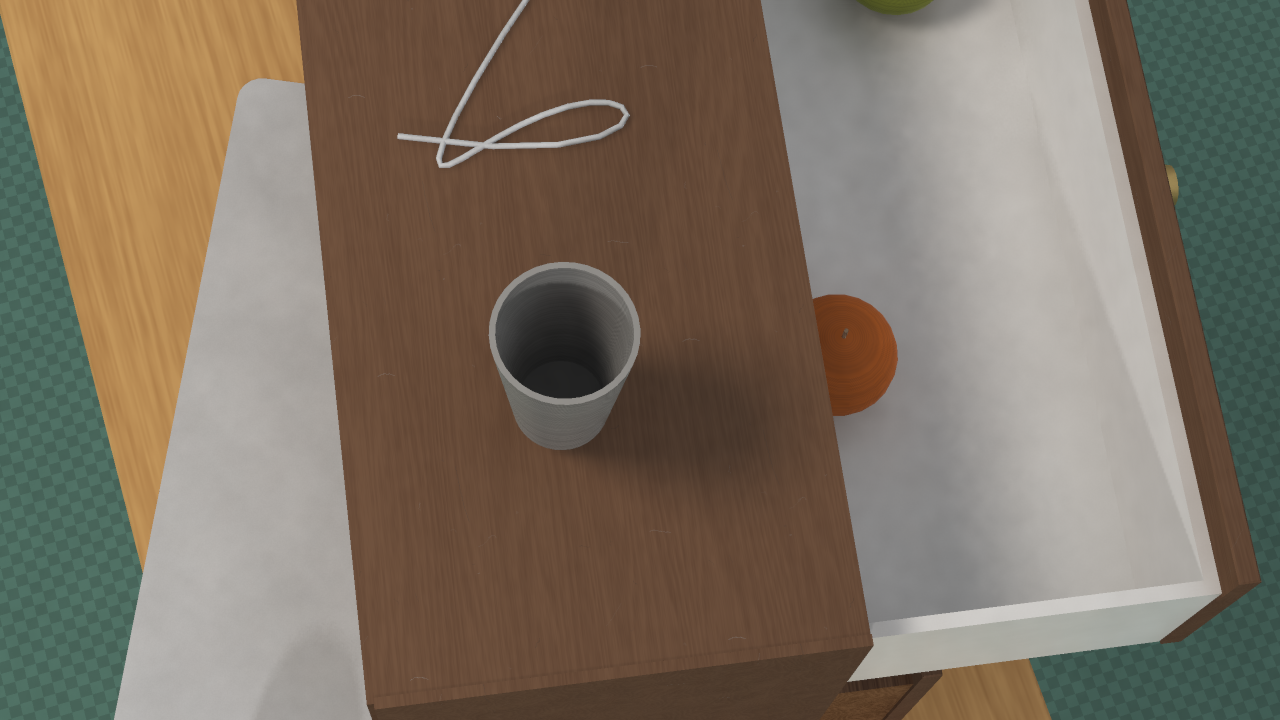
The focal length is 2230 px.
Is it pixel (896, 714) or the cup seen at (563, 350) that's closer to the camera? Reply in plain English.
In this photo, of pixel (896, 714) and the cup seen at (563, 350), the one closer to the camera is the cup seen at (563, 350).
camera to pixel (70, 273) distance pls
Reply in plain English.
In camera coordinates, pixel (70, 273) has a depth of 150 centimeters.
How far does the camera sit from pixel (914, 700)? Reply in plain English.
The camera's distance to pixel (914, 700) comes out to 135 centimeters.
